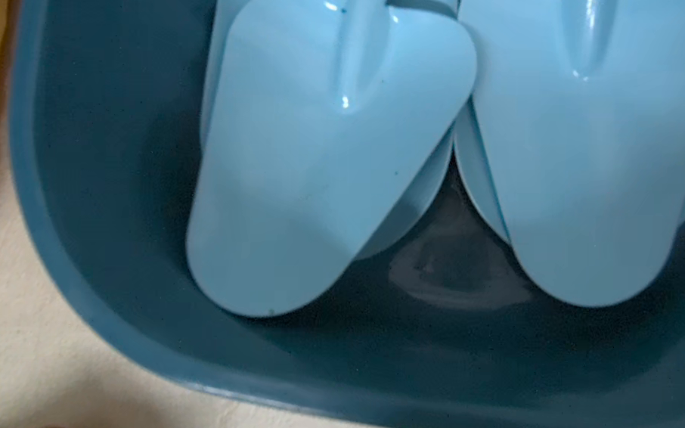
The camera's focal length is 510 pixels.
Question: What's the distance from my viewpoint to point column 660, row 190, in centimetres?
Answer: The depth is 12.1 centimetres.

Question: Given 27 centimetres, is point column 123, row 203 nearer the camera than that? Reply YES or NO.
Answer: YES

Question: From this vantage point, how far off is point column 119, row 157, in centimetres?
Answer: The camera is 12.8 centimetres from point column 119, row 157.

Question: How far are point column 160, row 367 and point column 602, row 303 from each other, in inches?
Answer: Just about 4.0 inches.

